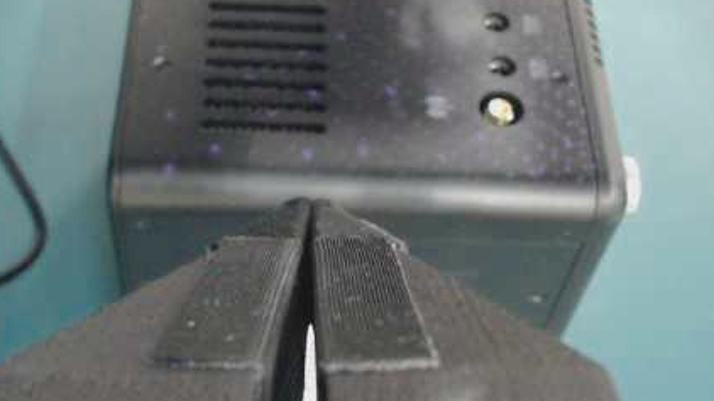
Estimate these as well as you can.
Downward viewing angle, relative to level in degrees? 55 degrees
